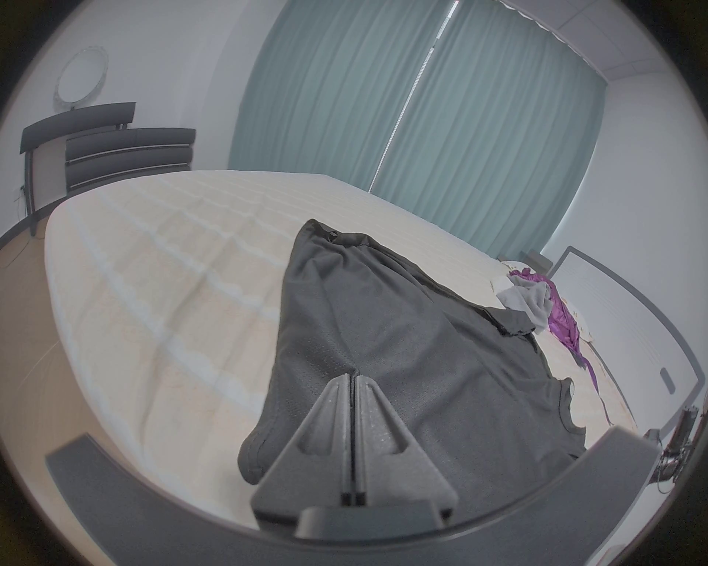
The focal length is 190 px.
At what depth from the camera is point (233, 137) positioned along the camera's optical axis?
151.6 cm

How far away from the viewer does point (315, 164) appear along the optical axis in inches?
60.88

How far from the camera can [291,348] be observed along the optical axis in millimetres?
129

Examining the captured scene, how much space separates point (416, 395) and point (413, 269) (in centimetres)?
21.7

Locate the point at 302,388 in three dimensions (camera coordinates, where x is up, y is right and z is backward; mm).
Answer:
(-66, -32, -108)

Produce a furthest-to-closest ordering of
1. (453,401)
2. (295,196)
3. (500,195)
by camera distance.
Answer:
(500,195) > (295,196) > (453,401)

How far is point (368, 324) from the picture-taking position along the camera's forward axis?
195 mm

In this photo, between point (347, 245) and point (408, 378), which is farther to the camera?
point (347, 245)

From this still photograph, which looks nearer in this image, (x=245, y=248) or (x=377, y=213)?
(x=245, y=248)

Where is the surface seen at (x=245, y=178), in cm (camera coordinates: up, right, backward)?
(34.2, -35.0, -51.9)

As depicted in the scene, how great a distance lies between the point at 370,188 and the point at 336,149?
0.458 meters

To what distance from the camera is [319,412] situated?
6.4 centimetres

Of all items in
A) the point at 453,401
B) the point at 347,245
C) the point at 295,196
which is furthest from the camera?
the point at 295,196

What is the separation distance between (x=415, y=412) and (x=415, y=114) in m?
1.814

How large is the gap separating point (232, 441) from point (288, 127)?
83.28 inches

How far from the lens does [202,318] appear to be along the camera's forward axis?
0.433 ft

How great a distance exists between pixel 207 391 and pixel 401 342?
16.9 centimetres

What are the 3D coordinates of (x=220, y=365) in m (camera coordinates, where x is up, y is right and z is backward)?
(-0.058, -0.094, -0.112)

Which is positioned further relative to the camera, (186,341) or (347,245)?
(347,245)

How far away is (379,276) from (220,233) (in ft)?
0.795

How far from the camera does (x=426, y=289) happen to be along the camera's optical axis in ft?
0.996

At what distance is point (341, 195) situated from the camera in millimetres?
767

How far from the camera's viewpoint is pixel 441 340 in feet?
0.683
